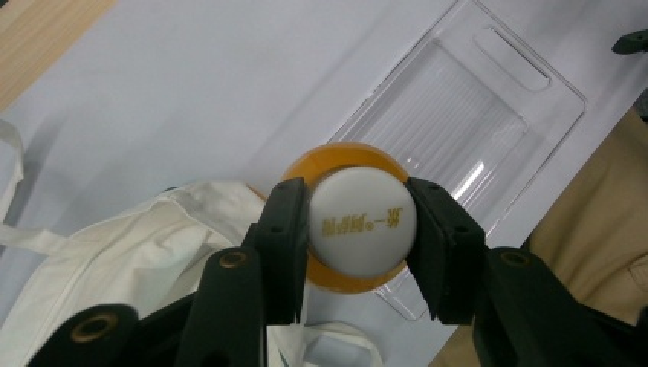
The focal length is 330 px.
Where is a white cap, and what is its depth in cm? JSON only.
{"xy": [362, 210], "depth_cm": 8.9}
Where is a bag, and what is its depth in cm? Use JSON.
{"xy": [129, 262], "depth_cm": 25.0}
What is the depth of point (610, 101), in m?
0.380
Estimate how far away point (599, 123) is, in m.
0.377
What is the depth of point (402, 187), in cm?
9.2
